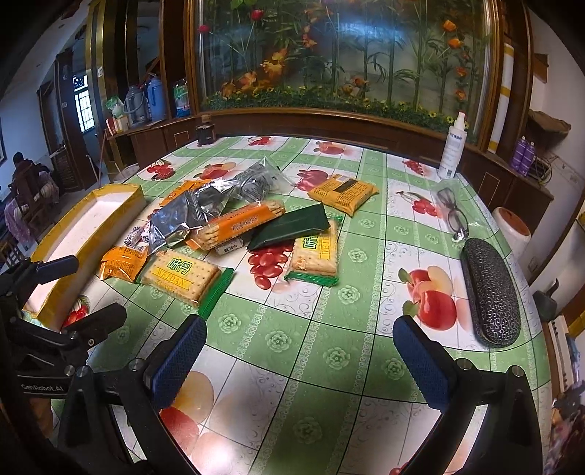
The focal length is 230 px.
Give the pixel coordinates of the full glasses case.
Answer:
(490,292)

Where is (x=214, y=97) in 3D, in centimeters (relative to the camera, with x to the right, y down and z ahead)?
(-55.4, -101.5, 114.3)

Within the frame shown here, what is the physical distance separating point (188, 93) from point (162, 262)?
1.469 m

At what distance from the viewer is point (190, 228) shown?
24.3cm

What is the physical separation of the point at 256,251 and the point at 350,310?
0.412ft

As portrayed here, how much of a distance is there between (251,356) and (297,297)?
0.239ft

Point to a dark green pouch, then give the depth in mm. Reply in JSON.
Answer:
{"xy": [293, 227], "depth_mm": 250}

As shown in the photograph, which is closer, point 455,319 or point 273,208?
point 455,319

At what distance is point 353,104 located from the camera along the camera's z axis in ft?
3.282

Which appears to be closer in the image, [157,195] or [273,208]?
[273,208]

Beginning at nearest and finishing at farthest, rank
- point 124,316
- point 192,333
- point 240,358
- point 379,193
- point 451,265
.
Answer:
1. point 192,333
2. point 124,316
3. point 240,358
4. point 451,265
5. point 379,193

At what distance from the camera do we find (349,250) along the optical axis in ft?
0.864

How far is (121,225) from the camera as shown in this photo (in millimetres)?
283

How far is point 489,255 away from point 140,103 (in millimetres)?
1981

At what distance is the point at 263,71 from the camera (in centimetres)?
95.5

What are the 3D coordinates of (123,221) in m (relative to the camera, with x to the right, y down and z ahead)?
(-0.289, -0.049, 0.286)

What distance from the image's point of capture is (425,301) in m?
0.208

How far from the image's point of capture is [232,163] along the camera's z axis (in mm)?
453

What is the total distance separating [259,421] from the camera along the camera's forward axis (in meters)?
0.132
